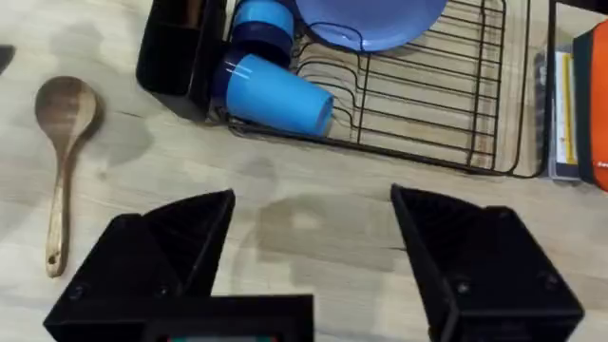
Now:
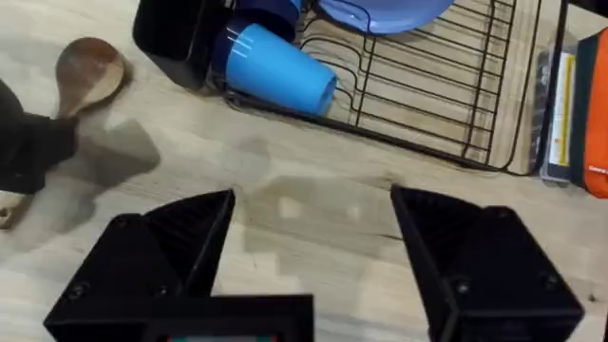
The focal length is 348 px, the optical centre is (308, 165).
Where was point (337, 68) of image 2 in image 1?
[334, 88]
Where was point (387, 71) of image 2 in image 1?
[384, 86]
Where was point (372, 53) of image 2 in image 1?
[368, 70]
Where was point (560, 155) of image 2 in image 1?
[567, 153]
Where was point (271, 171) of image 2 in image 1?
[278, 193]
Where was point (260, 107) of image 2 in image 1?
[263, 132]
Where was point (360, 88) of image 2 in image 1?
[359, 105]
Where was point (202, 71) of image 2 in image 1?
[204, 103]
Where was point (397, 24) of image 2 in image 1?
[389, 40]
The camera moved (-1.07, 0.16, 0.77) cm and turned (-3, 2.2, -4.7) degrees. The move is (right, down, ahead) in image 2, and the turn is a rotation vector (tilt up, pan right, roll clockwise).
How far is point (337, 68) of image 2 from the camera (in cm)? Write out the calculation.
Same point in image 1: (334, 88)
Lens distortion: small
Corrected for the turn = (334, 88) rotated by (3, -2.2, 4.7) degrees = (328, 71)
Disparity in x = 328 - 337 = -9 px, too small to triangulate
Depth: about 46.5 cm
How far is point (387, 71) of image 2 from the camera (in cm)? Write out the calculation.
Same point in image 1: (384, 86)
Lens distortion: small
Corrected for the turn = (384, 86) rotated by (3, -2.2, 4.7) degrees = (378, 73)
Disparity in x = 378 - 387 = -9 px, too small to triangulate
Depth: about 47.6 cm
